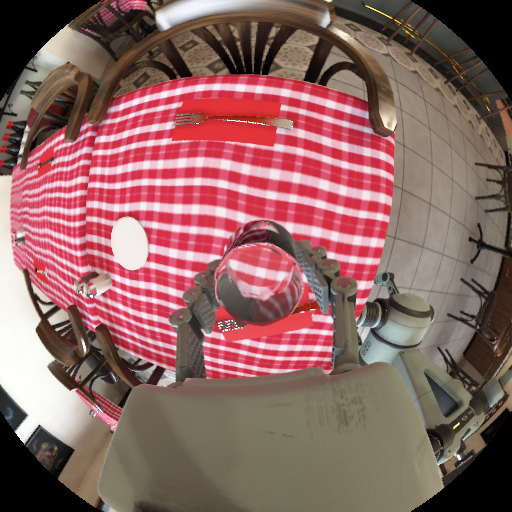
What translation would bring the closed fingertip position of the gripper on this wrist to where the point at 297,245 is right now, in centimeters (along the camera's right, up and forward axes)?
(3.1, 2.0, -0.1)

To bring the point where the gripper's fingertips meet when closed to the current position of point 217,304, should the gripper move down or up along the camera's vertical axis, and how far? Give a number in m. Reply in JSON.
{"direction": "down", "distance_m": 0.025}

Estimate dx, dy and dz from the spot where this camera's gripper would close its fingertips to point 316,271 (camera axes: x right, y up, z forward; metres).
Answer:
(0.033, 0.002, -0.044)

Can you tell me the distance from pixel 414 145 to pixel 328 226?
136.1cm

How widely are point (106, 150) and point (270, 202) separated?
0.362m

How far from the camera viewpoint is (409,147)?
0.764 m

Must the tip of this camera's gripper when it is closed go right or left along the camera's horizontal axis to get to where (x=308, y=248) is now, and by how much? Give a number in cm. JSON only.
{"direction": "right", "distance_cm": 3.7}

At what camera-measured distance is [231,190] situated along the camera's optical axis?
0.253 meters

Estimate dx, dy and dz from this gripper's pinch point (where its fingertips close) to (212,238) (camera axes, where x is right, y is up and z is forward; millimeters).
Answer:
(-71, 38, 124)

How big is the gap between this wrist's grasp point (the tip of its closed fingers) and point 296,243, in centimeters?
3.8

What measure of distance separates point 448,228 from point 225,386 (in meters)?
1.836

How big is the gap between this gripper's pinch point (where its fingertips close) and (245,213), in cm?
13.5

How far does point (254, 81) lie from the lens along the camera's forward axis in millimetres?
197

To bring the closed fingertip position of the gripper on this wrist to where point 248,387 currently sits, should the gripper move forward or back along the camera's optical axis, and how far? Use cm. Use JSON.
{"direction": "back", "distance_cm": 10.9}

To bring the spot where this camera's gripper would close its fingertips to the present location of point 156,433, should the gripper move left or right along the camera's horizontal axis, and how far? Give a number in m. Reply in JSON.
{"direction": "left", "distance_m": 0.029}

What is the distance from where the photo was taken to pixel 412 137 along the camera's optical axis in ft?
2.419

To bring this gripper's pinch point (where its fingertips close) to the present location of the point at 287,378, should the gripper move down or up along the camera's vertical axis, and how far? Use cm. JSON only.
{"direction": "down", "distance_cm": 2.2}

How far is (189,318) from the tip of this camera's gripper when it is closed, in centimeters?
7.3

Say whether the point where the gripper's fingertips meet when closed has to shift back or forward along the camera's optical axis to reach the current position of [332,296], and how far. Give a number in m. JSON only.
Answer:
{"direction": "back", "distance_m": 0.062}

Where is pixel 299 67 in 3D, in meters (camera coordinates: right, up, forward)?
(0.285, 1.235, 0.687)
